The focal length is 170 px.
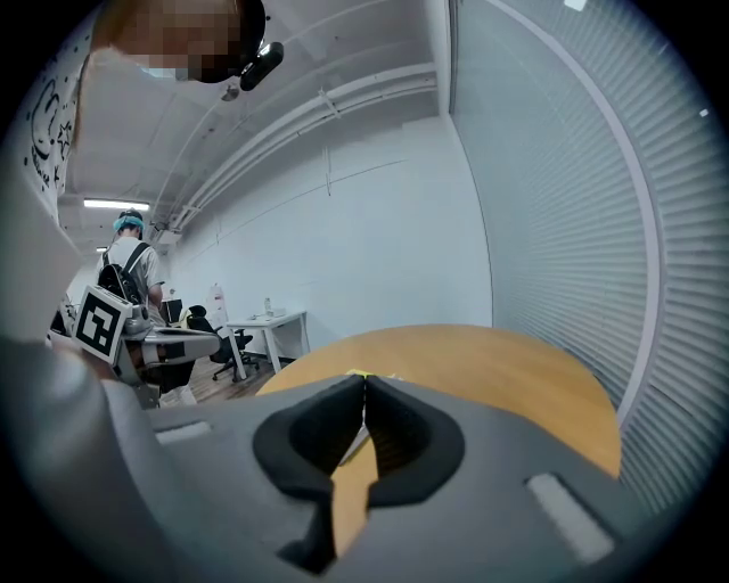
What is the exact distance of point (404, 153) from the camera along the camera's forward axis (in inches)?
59.26

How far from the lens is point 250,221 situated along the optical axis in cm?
230.3

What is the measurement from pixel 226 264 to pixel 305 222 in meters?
1.954

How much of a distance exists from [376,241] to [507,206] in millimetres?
1181

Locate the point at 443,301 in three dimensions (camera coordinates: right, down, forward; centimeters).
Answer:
(73.7, 10.8, 154.6)

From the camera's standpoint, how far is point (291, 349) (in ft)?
7.233

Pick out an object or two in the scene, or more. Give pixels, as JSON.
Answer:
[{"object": "book", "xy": [361, 375]}]

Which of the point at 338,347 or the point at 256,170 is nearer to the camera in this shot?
the point at 338,347

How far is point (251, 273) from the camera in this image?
2.366 m

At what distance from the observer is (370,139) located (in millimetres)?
1598

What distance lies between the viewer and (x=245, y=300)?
2471mm

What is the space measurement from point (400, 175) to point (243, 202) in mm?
2562

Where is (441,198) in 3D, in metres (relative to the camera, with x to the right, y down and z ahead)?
(0.720, -0.871, 1.454)

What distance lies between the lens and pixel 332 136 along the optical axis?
5.711 feet

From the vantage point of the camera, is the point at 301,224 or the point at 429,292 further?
the point at 301,224

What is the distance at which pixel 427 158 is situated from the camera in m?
1.439

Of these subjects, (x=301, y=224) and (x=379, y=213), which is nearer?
(x=379, y=213)

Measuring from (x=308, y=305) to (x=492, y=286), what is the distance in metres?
1.910
